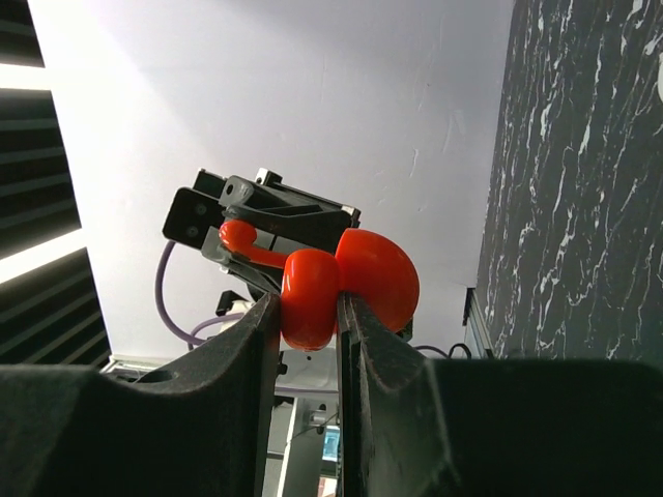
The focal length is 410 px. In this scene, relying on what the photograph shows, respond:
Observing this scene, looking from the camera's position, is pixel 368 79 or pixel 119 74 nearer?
pixel 368 79

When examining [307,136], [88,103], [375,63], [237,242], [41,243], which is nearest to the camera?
[237,242]

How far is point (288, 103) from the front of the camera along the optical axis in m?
0.805

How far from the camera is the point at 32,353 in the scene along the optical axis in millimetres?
2152

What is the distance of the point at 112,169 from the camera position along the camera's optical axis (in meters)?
0.929

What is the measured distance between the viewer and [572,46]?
41.0cm

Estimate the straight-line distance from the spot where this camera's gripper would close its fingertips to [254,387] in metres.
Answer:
0.067

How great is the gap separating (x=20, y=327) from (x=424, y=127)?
2310mm

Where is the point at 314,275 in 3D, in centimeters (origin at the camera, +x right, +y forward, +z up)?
(-0.6, 13.4, -0.8)

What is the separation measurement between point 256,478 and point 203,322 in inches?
37.21

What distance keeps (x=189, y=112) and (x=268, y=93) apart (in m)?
0.180

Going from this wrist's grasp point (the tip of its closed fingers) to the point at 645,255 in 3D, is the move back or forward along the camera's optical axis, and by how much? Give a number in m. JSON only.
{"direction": "forward", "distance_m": 0.118}

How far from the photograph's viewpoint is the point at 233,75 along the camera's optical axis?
80.5cm

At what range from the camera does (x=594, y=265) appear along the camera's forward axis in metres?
0.337

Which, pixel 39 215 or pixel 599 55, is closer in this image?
pixel 599 55

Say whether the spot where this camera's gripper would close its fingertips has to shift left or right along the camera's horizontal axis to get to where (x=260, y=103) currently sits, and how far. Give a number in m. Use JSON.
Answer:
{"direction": "left", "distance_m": 0.135}

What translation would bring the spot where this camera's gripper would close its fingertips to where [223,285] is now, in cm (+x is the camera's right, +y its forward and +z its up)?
(-25.5, 83.3, -6.2)

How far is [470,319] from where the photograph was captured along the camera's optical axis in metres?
0.876

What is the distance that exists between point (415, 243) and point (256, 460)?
0.800 m

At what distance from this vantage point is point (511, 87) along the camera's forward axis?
2.107ft

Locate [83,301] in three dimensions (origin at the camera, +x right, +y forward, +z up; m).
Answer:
(-1.550, 2.516, -0.308)

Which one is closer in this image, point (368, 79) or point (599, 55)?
point (599, 55)

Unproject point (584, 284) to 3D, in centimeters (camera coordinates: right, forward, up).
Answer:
(22.0, 35.2, -2.8)

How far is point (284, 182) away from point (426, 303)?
0.412 meters

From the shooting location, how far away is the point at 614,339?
0.298m

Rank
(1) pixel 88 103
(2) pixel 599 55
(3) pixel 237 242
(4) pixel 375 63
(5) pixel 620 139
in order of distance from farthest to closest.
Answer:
(1) pixel 88 103, (4) pixel 375 63, (2) pixel 599 55, (5) pixel 620 139, (3) pixel 237 242

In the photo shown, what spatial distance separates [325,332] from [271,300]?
0.074 feet
